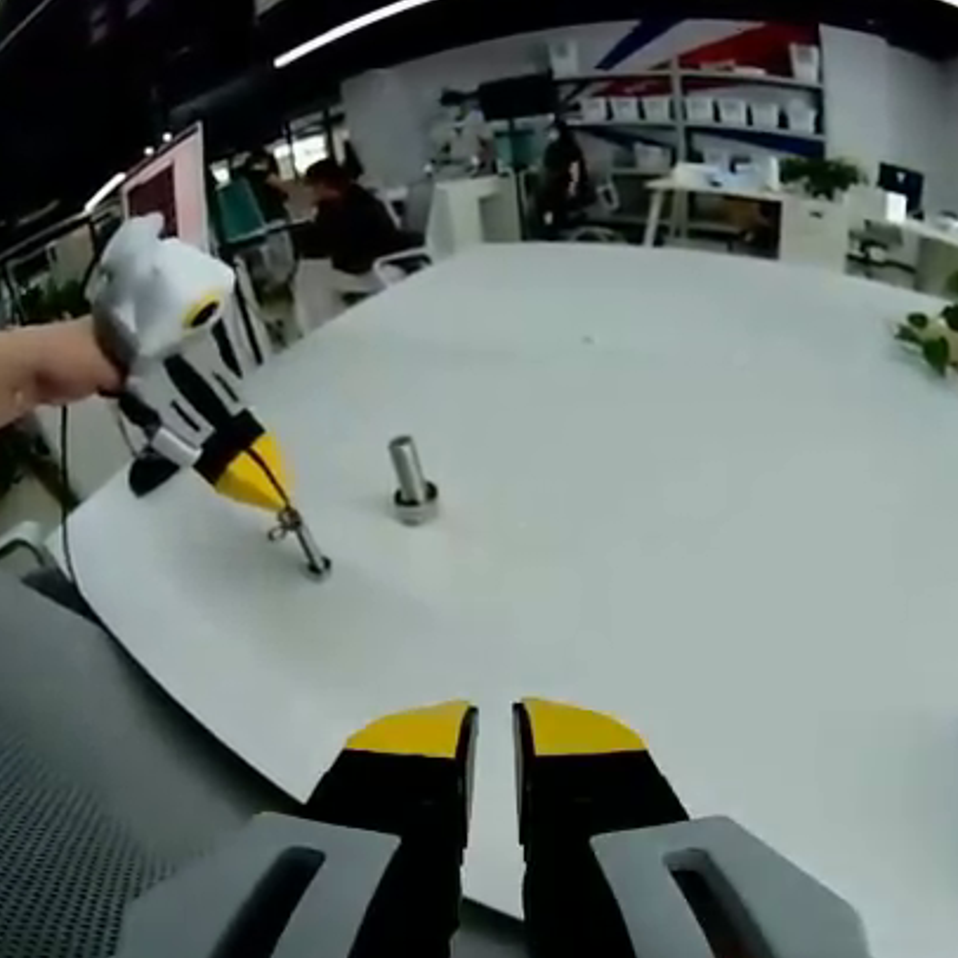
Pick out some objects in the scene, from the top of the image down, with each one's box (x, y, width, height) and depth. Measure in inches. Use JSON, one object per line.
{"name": "white storage bin", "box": [547, 40, 33, 38], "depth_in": 159.5}
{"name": "white storage bin", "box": [639, 94, 33, 29], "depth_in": 156.0}
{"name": "white storage bin", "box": [684, 94, 31, 31], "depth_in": 146.8}
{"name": "white storage bin", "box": [715, 97, 33, 30], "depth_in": 140.9}
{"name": "white storage bin", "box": [786, 99, 30, 35], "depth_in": 124.5}
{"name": "white storage bin", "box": [635, 144, 37, 28], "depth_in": 173.6}
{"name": "green potted plant", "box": [781, 158, 85, 43], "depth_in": 87.1}

